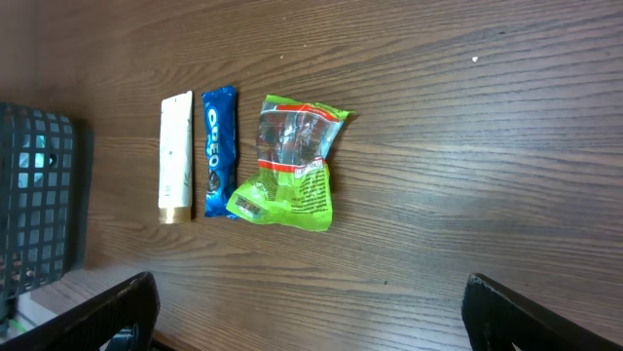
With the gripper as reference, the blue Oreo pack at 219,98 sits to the left.
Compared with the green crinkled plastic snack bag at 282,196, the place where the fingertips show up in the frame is lower.
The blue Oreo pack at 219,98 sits 46.2 cm from the camera.
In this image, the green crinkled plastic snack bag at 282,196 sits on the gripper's left.
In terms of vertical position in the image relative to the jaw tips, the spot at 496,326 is further down.
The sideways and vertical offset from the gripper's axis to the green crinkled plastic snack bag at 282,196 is 3.3 cm to the left and 11.3 cm down.
